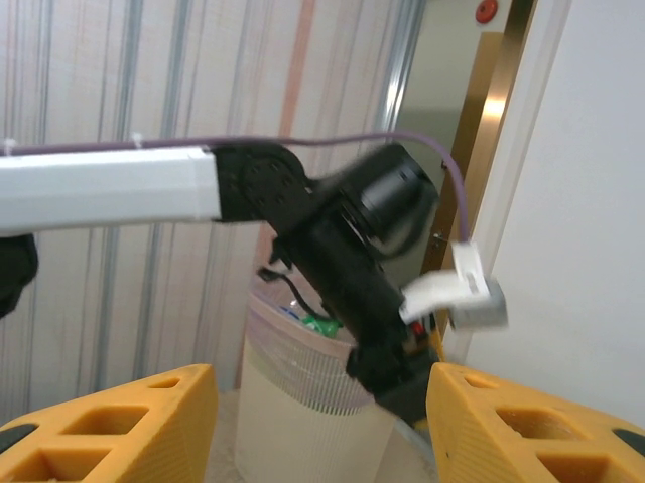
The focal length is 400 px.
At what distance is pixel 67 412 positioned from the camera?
6.8 centimetres

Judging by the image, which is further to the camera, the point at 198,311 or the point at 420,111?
the point at 420,111

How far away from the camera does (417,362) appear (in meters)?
0.30

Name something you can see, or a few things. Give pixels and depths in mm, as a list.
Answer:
- bin (302, 412): 507 mm

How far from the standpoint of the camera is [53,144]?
61.6 centimetres

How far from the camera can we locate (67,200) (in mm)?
285

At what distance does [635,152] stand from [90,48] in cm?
83.9

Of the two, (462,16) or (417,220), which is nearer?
(417,220)

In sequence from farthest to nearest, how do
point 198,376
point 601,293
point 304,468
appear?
1. point 601,293
2. point 304,468
3. point 198,376

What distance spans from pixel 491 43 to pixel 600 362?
200.4 centimetres

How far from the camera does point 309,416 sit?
50.4cm

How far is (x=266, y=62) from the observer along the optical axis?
0.75m

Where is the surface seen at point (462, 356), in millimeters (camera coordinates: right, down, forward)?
(295, 245, 821)

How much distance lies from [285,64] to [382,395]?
66.5 centimetres

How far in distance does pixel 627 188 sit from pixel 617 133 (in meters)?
0.09

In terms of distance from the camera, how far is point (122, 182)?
0.28 metres

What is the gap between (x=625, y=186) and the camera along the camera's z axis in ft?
1.95

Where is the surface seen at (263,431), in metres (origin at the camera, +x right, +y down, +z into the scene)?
(-0.080, 0.271, 0.557)
